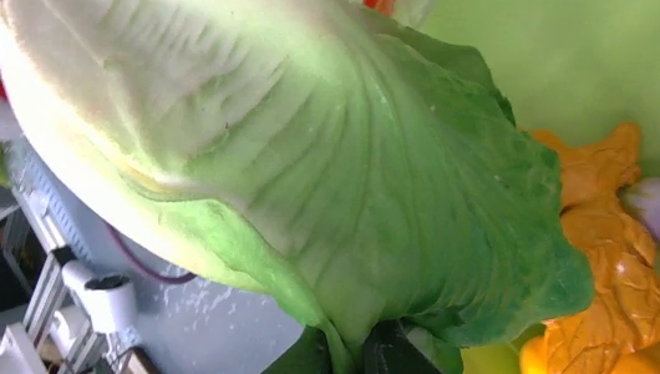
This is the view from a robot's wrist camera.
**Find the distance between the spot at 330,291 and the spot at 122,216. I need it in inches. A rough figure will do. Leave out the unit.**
2

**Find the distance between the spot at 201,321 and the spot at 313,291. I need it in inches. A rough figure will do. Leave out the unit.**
20

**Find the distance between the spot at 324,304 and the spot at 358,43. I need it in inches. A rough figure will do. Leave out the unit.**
2

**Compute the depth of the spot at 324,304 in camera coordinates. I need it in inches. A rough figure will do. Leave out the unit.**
4

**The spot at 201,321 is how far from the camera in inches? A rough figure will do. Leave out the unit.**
23

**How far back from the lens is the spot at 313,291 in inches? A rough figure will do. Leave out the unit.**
4

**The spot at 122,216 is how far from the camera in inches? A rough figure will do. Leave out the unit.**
5

